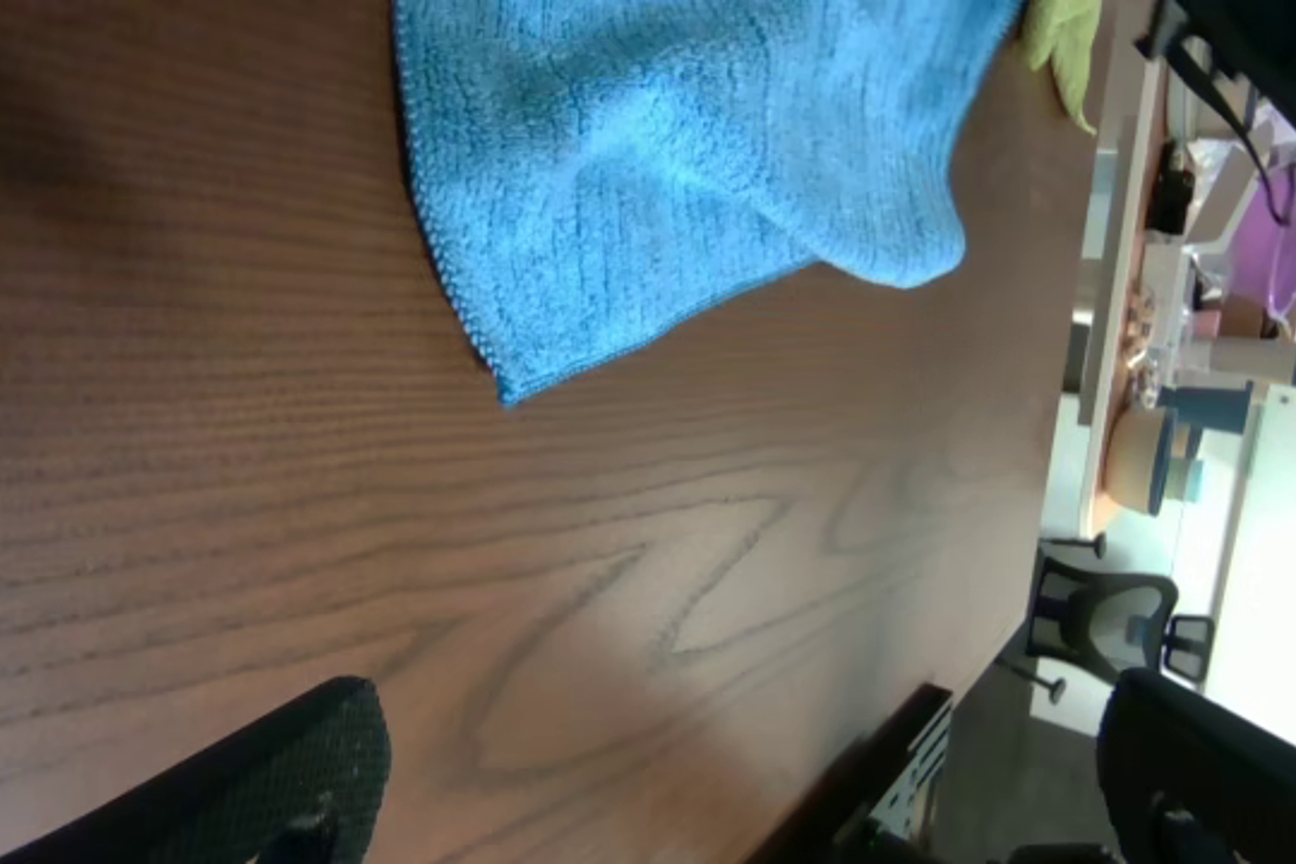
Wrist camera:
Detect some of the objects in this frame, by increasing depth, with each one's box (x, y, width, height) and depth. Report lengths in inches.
blue cloth: [394, 0, 626, 403]; 8.8 in
black office chair: [1025, 550, 153, 134]; 132.7 in
black office chair: [1164, 614, 53, 70]; 133.9 in

